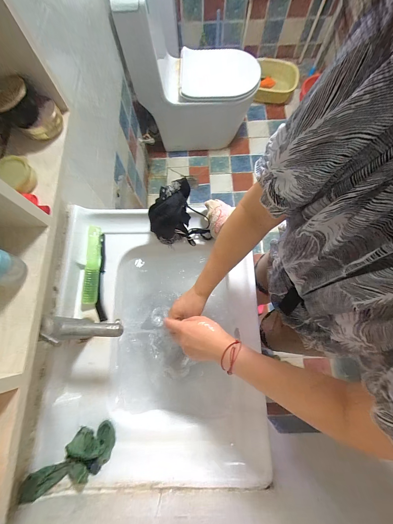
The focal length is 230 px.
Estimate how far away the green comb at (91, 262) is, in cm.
59.7
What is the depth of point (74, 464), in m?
0.413
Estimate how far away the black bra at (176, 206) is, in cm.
57.1
